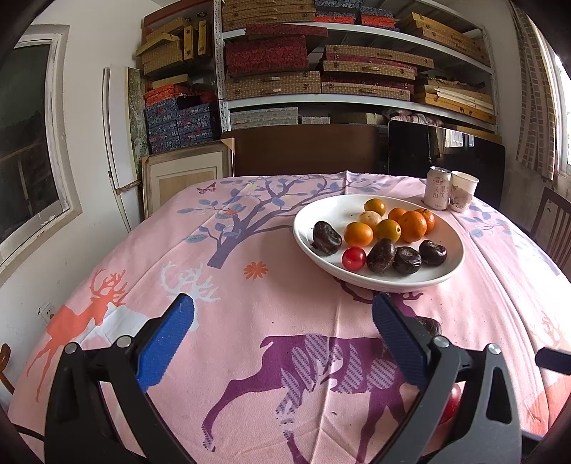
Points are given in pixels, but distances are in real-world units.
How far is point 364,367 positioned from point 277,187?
0.466m

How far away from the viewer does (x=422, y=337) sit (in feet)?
0.220

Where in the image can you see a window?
[28,142]

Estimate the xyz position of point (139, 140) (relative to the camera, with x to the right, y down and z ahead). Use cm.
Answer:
(-97.6, -64.2, 116.8)

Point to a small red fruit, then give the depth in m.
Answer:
(354, 258), 0.236 m

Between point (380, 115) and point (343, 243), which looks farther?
point (380, 115)

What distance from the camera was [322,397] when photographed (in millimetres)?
133

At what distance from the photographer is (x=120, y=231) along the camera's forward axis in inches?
43.54

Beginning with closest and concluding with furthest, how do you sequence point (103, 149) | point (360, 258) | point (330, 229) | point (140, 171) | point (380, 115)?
point (360, 258), point (330, 229), point (103, 149), point (380, 115), point (140, 171)

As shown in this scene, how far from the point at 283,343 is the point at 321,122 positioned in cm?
121.5

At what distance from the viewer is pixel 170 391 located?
133mm

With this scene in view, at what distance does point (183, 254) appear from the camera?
0.310 m

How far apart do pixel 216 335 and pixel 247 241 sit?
17.0 centimetres

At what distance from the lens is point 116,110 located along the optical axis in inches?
35.02

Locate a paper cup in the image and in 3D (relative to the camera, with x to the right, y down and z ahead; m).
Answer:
(462, 190), at (0.398, -0.098, 0.359)

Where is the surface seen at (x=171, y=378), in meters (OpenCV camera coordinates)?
(-0.097, 0.127, 0.144)

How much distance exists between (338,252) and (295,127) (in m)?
1.013

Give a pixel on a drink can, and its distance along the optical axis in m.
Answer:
[438,187], 0.385 m

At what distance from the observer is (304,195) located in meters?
0.499

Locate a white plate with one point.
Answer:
(443,275)

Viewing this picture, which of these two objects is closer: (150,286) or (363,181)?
(150,286)

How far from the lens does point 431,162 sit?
98.7 cm
